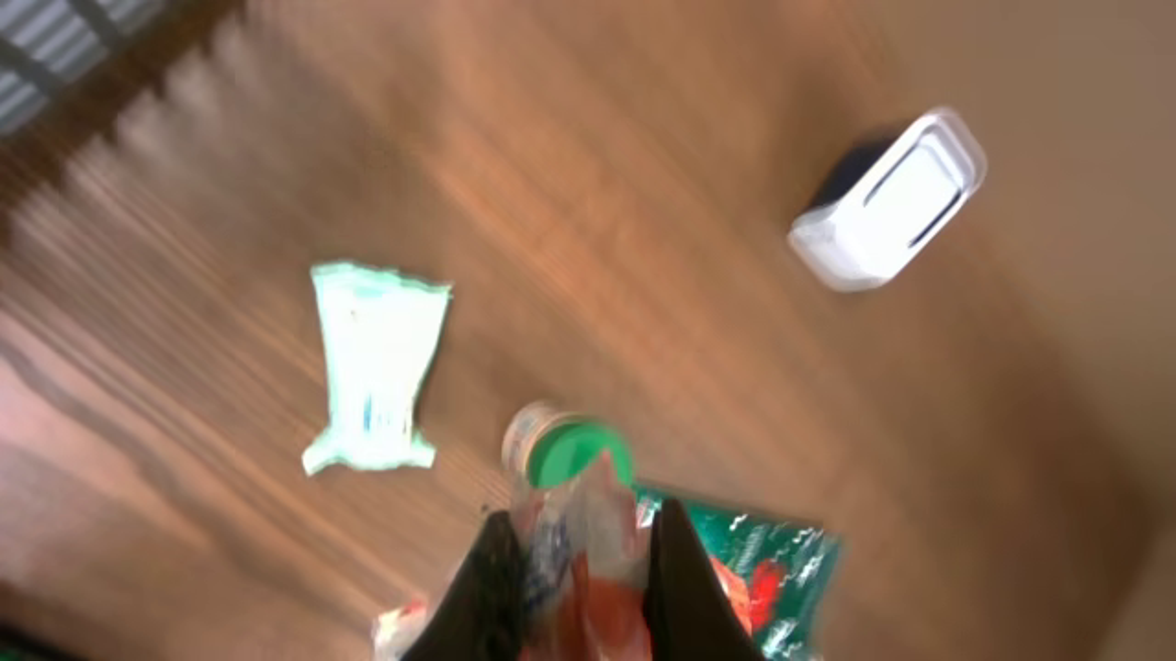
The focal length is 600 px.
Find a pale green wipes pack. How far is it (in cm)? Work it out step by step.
Pixel: (381, 309)
Endpoints: (372, 469), (380, 271)
Size in pixels = sqrt((380 - 372)**2 + (469 - 271)**2) = 198 px
Physical size ~ 13.4 cm
Distance from the camera = focal length * physical size / size in pixels = 600 * 13.4 / 198 = 40.6 cm
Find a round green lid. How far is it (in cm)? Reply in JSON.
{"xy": [574, 443], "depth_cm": 36.5}
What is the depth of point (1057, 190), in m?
0.541
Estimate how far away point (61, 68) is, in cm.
31.5
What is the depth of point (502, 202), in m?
0.426
